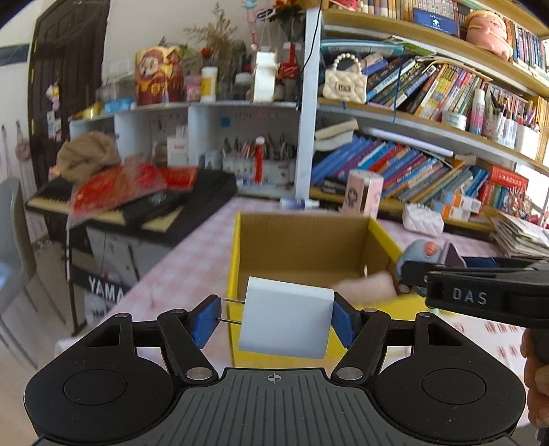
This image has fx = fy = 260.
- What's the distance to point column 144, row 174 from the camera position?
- 0.760 metres
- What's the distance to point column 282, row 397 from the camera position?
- 0.052 metres
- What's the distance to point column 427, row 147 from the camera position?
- 0.667 metres
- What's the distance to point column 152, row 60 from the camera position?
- 0.672 metres
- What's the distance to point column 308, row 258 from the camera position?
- 0.462 metres
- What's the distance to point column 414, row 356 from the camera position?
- 0.062 metres
